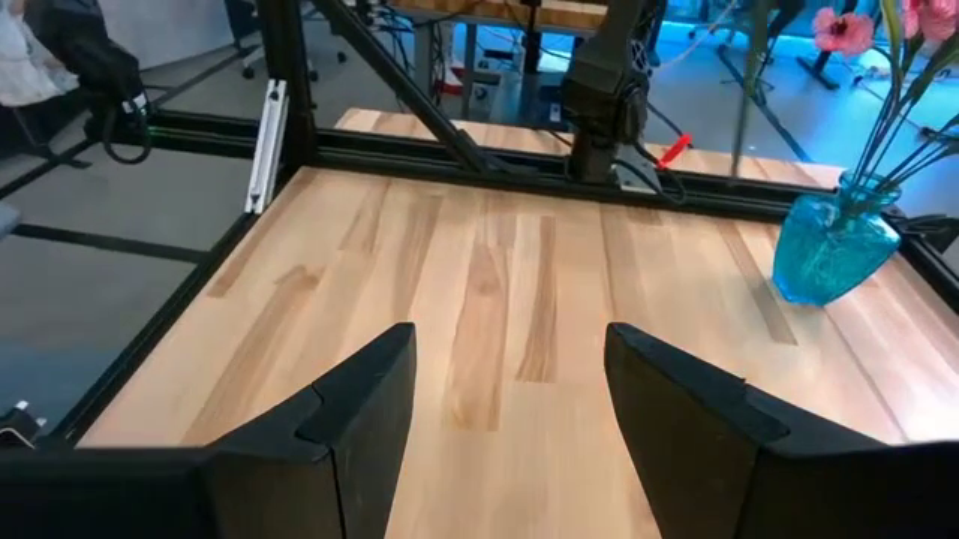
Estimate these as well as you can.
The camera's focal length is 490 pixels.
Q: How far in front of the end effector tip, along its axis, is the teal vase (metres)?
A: 0.311
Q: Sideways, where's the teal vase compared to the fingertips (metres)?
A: right: 0.308
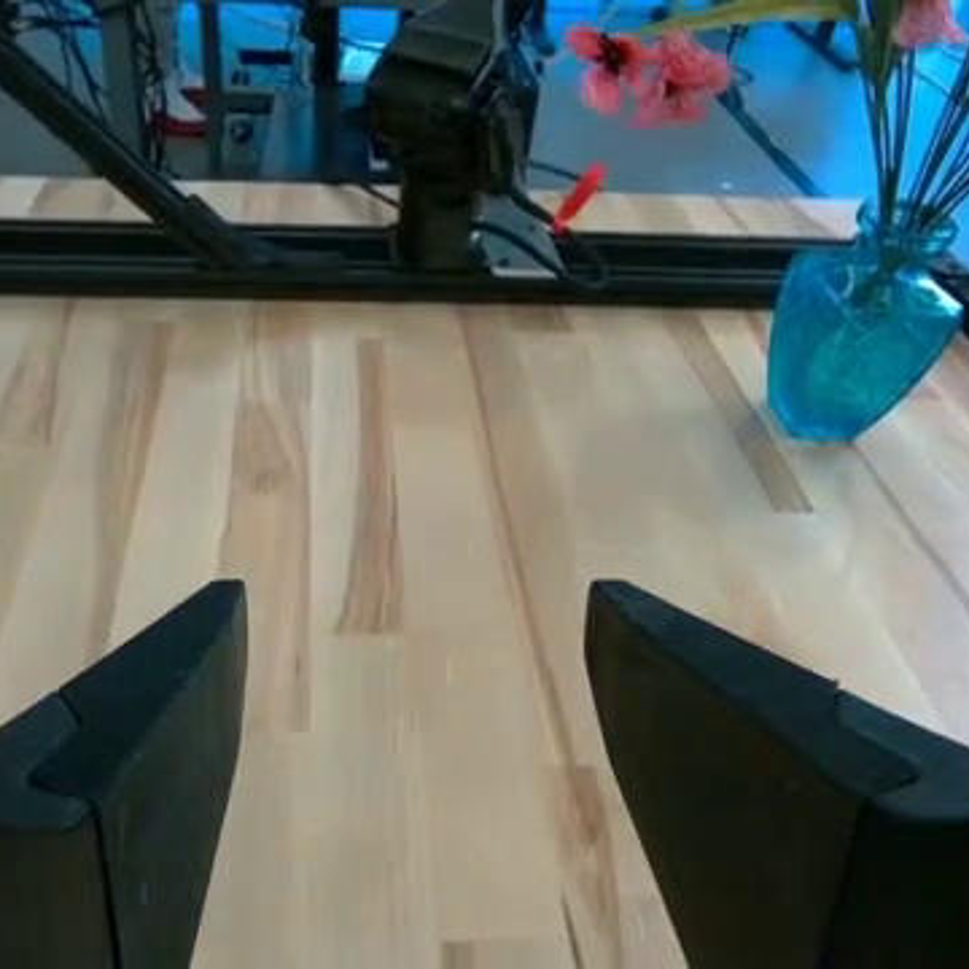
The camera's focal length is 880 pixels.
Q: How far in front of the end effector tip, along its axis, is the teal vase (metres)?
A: 0.347
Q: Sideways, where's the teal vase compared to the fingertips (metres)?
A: right: 0.249
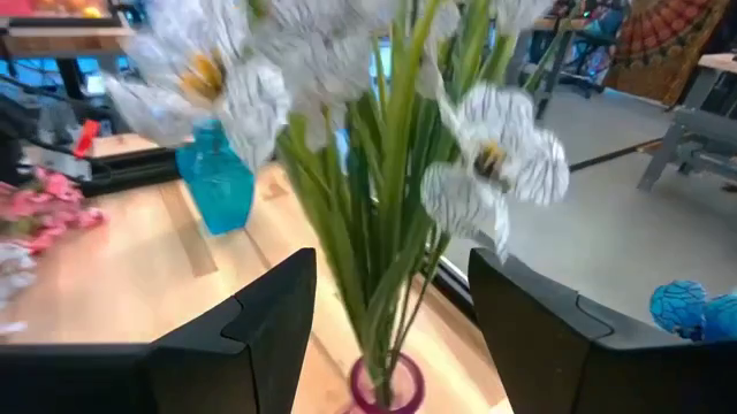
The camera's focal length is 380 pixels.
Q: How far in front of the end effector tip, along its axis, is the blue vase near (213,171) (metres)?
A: 0.277
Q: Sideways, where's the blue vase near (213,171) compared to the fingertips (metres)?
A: left: 0.169
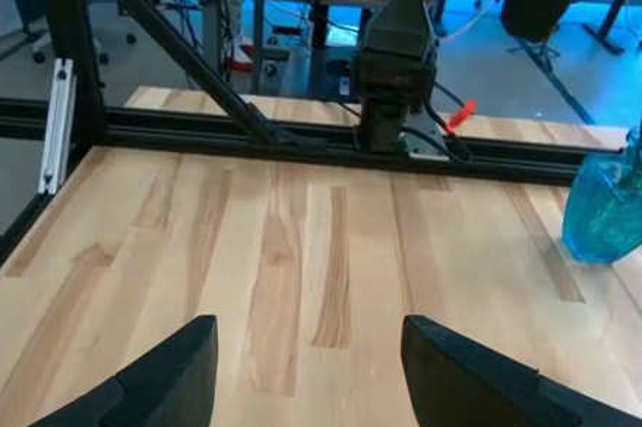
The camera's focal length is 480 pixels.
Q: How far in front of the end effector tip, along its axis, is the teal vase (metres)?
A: 0.320
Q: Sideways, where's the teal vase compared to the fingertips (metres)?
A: right: 0.302
